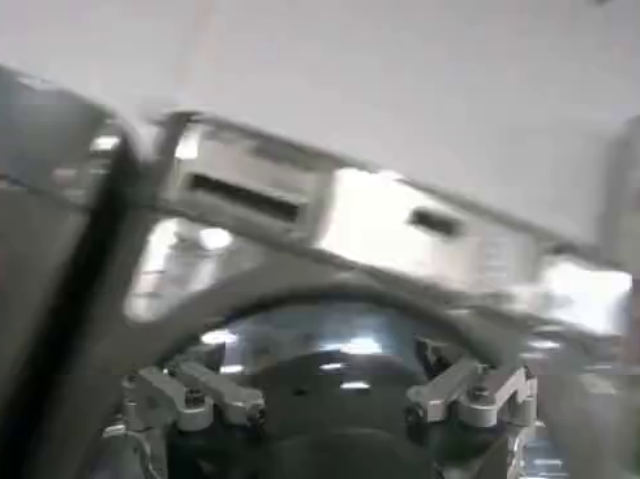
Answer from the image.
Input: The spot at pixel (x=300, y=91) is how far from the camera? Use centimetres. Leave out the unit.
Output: 150.4
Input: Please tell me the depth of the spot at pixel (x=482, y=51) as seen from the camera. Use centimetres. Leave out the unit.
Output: 170.7
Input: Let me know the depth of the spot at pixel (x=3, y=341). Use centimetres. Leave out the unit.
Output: 48.5
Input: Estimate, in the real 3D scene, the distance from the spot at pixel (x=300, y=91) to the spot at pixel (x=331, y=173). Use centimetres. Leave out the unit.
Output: 104.8
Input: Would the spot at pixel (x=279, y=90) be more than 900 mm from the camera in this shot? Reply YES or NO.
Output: YES
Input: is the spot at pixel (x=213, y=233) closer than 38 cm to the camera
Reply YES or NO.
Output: NO
